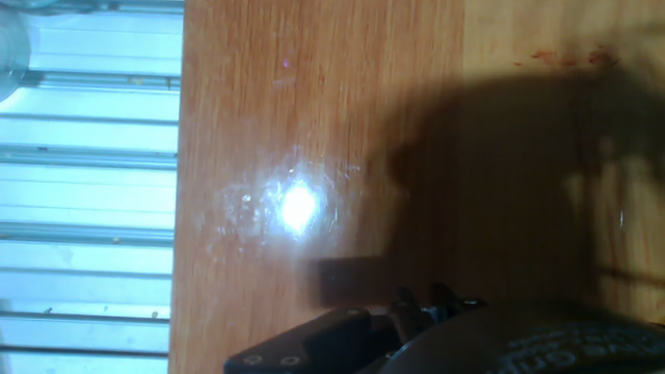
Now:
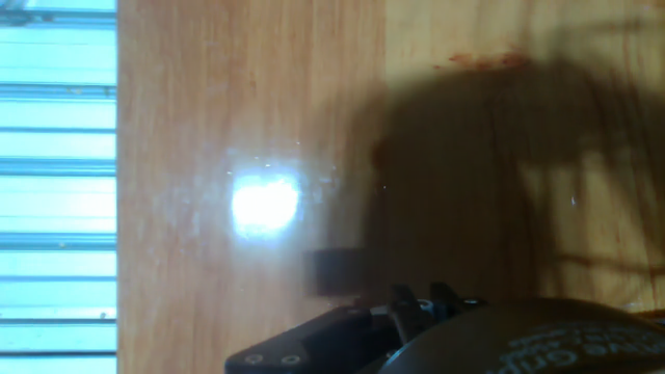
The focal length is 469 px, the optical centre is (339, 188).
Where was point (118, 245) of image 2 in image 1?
[175, 242]
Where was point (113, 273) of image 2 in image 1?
[167, 271]
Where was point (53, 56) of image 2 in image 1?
[118, 44]
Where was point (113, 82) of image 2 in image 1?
[178, 72]
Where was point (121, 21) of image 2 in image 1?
[188, 9]
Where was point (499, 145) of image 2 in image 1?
[584, 150]
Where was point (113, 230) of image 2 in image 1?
[169, 226]
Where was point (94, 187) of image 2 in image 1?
[153, 180]
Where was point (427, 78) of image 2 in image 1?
[507, 75]
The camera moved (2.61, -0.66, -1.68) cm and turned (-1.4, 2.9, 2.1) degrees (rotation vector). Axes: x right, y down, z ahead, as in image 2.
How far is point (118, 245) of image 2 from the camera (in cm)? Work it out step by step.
Same point in image 1: (175, 242)
Lens distortion: small
With the camera's turn undone = (175, 242) rotated by (1.4, -2.9, -2.1) degrees = (150, 238)
Shift in x = 150 - 118 = 32 px
Pixels from centre = 150 - 339 = -189 px
Depth = (focal length * move right - pixels from centre * move ahead) / shift = (469 * 2.61 - (-189) * (-1.68)) / 32 = (1224.09 - 317.52) / 32 = 906.57 / 32 = 28.3 cm
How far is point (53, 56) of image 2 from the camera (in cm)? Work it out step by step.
Same point in image 1: (118, 44)
Lens distortion: small
With the camera's turn undone = (118, 44) rotated by (1.4, -2.9, -2.1) degrees = (81, 36)
Shift in x = 81 - 53 = 28 px
Pixels from centre = 81 - 339 = -258 px
Depth = (focal length * move right - pixels from centre * move ahead) / shift = (469 * 2.61 - (-258) * (-1.68)) / 28 = (1224.09 - 433.44) / 28 = 790.65 / 28 = 28.2 cm
